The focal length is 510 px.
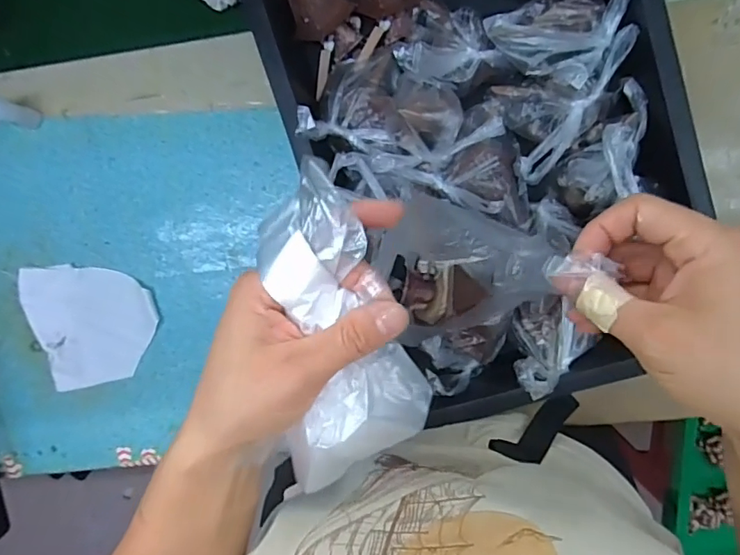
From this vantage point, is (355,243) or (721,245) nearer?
(721,245)

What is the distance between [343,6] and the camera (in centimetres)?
44.5

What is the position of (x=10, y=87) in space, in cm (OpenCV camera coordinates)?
(-37.6, -20.0, 57.0)

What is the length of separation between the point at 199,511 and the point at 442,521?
4.91 inches

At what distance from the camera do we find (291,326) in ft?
0.817

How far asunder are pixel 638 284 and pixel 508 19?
10.87 inches

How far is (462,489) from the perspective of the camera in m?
0.270

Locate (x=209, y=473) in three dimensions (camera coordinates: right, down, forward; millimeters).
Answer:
(-79, 98, 261)

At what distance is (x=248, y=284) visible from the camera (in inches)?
9.80

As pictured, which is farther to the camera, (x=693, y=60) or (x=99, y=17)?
(x=99, y=17)

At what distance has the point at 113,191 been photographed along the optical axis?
0.568 meters

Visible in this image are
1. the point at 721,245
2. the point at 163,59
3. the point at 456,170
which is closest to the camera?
the point at 721,245

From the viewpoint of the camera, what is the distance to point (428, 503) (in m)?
0.263

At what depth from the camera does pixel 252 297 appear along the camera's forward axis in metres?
0.246

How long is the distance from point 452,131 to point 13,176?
0.483 metres

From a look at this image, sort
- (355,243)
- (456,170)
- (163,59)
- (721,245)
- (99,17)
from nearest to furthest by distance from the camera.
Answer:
(721,245)
(355,243)
(456,170)
(163,59)
(99,17)

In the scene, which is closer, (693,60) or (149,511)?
(149,511)

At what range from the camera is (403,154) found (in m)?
0.437

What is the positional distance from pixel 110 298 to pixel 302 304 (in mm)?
414

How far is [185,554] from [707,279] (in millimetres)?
285

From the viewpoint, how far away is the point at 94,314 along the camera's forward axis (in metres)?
0.584

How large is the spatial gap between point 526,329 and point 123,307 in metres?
0.424

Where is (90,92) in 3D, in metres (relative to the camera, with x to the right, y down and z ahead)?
(-0.285, -0.190, 0.550)
